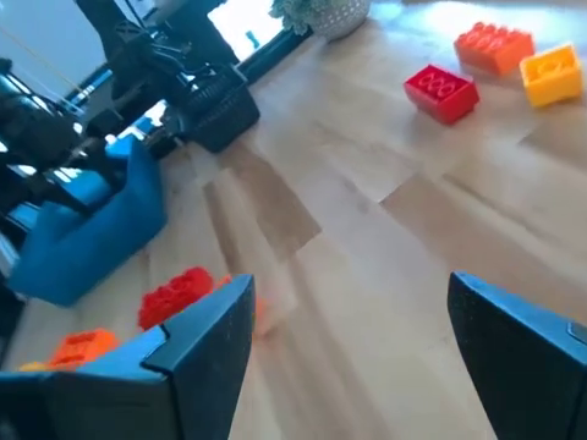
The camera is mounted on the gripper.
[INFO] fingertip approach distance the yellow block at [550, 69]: 18.6 cm
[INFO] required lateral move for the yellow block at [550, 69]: Right
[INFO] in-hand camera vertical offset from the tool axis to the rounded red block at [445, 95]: 3.8 cm up
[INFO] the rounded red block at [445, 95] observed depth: 30.7 cm
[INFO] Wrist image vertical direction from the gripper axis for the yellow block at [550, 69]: Up
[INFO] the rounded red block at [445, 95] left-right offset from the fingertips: 8.8 cm to the right
